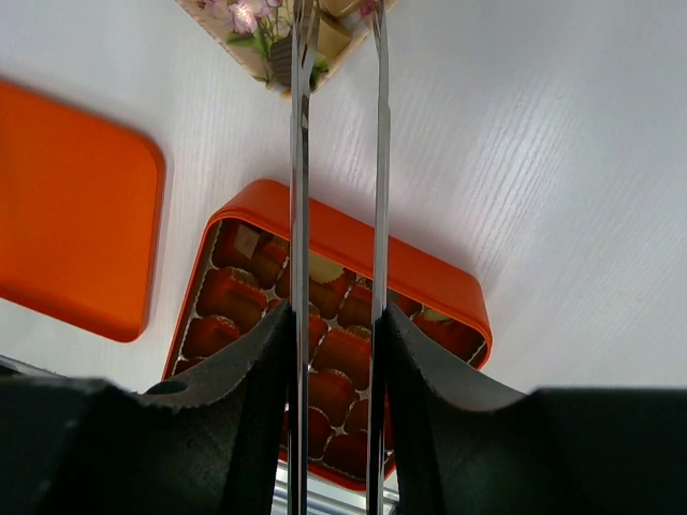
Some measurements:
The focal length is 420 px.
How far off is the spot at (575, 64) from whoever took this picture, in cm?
22.0 centimetres

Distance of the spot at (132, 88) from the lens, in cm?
26.5 centimetres

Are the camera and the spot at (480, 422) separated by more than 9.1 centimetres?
No

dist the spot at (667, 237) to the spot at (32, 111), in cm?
41.9 centimetres

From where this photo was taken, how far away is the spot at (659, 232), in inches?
9.9 inches

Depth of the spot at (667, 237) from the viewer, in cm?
25.4 centimetres

